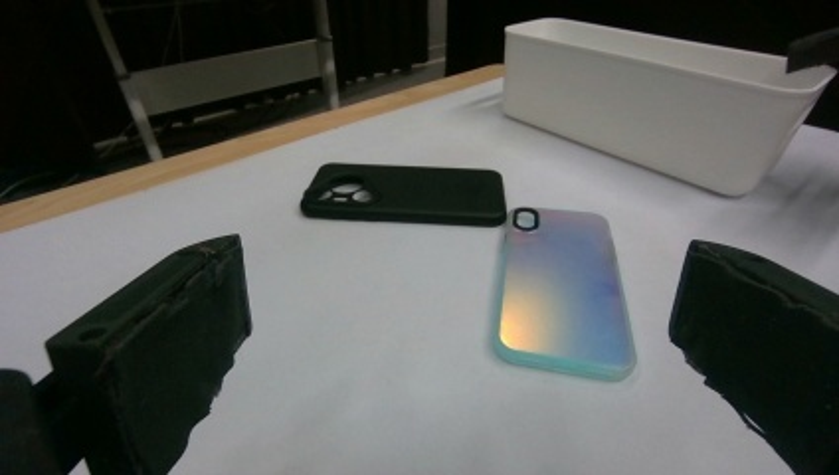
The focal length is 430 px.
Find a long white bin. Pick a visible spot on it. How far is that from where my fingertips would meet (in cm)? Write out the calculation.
Where the fingertips would meet: at (455, 266), depth: about 11.4 cm
Long white bin: at (661, 95), depth: about 36.2 cm
Forward = object depth - fingertip depth = 36.2 - 11.4 = 24.8 cm
Right of the fingertips: about 19.6 cm
Down from the fingertips: about -12.8 cm
Straight-line distance = sqrt(forward^2 + right^2 + down^2) = sqrt(24.8^2 + 19.6^2 + (-12.8)^2) = 34.1 cm
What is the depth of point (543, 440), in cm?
19.9
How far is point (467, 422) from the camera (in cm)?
20.6
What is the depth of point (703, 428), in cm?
20.3
